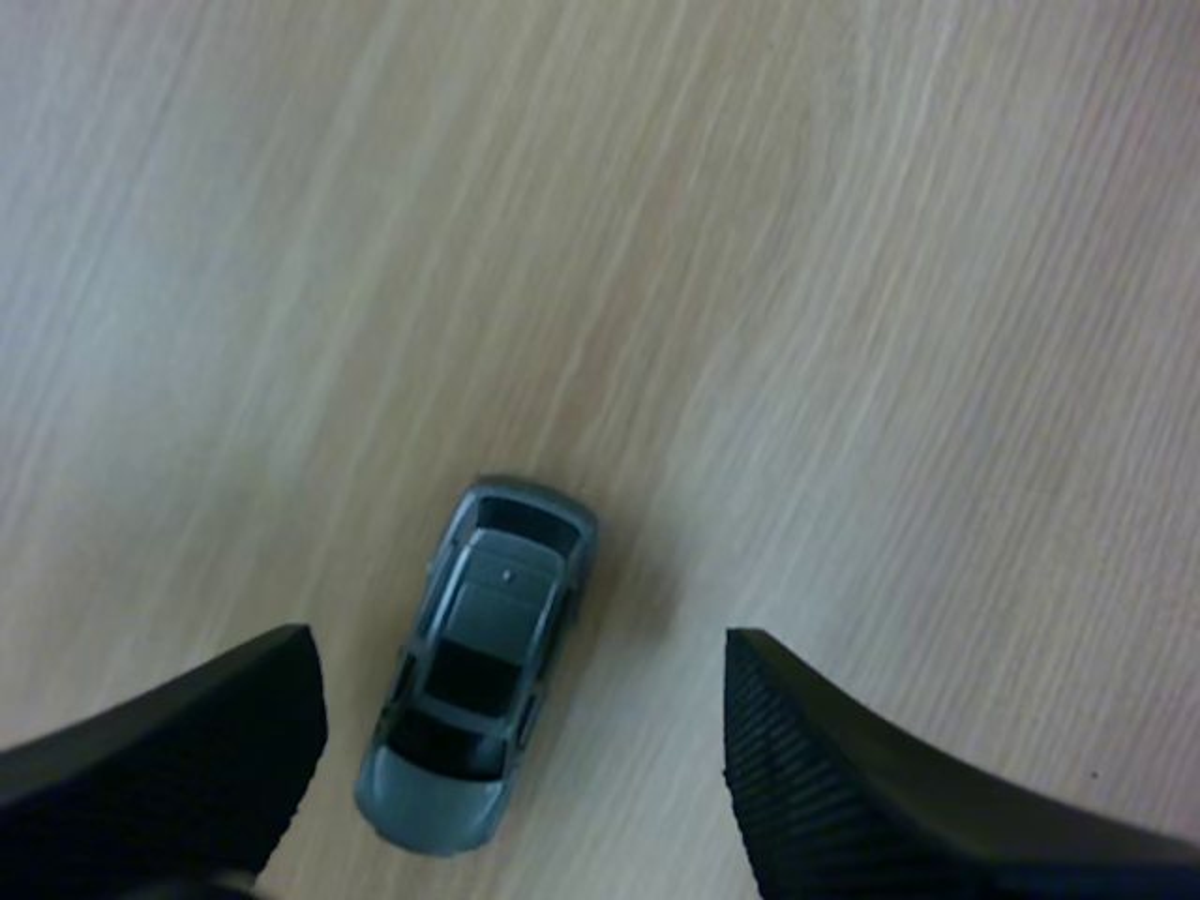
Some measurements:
**what depth is the small grey toy car at**
~12.1 centimetres

**Estimate the actual length of the small grey toy car.**
~6.8 centimetres

**Check whether the width of the small grey toy car is under 5.1 centimetres.**
yes

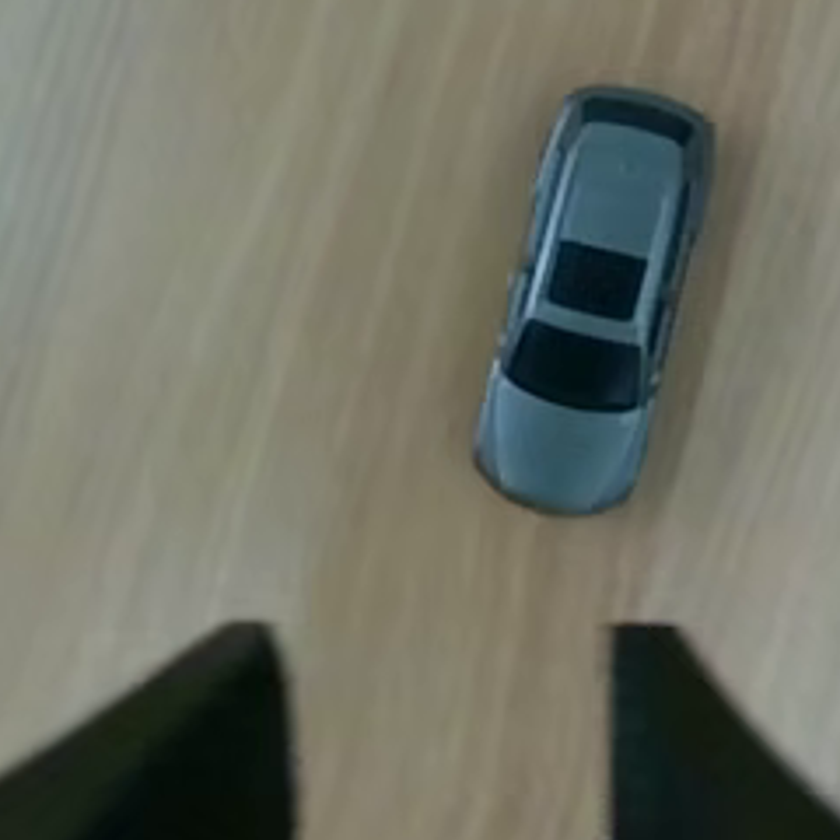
**what depth is the car at**
~20.7 centimetres

**Estimate the actual length of the car.**
~6.7 centimetres

**Check whether the width of the car is under 4.2 centimetres.**
yes

